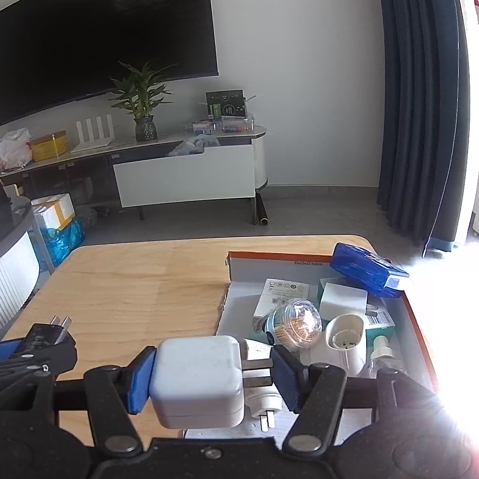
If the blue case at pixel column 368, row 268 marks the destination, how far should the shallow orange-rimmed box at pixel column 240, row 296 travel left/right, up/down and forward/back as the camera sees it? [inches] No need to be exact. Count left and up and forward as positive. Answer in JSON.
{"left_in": -5, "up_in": 1, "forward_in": -4}
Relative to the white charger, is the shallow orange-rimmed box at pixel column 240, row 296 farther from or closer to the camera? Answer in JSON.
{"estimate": "farther"}
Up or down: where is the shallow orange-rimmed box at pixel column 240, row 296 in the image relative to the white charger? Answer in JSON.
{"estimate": "up"}
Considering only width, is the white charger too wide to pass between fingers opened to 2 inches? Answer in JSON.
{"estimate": false}
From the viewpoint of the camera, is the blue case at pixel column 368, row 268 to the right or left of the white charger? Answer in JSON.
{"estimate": "right"}
